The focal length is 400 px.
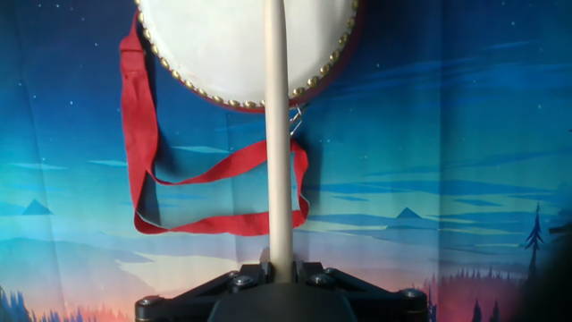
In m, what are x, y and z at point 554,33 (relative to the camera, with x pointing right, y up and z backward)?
(0.265, 0.123, -0.403)

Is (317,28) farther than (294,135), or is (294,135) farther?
(294,135)

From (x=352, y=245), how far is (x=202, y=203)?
0.556ft

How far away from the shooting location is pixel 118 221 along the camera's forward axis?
1.431ft

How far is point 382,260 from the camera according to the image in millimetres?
446

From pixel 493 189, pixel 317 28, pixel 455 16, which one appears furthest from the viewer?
pixel 493 189

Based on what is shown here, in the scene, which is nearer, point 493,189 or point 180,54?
point 180,54

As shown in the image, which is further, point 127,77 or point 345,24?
point 127,77

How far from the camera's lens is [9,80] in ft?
1.358

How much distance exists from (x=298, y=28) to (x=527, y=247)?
35.2cm

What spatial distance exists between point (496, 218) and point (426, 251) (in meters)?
0.082

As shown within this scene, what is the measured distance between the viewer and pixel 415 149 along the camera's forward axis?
42.5cm

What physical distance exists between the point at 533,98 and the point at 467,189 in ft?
0.368

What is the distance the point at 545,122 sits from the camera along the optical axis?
0.420m

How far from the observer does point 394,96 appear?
0.415m

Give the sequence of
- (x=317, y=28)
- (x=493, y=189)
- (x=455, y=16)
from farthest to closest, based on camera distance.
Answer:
1. (x=493, y=189)
2. (x=455, y=16)
3. (x=317, y=28)

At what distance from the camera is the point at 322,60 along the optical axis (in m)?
0.303

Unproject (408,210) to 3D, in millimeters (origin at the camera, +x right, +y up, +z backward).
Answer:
(129, -57, -436)

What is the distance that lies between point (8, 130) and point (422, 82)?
0.430 meters

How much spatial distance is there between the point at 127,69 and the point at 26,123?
0.406 feet

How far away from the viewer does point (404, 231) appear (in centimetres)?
44.0

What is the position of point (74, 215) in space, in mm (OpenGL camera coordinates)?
(-229, -62, -435)

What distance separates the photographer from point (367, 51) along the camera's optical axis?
0.407m
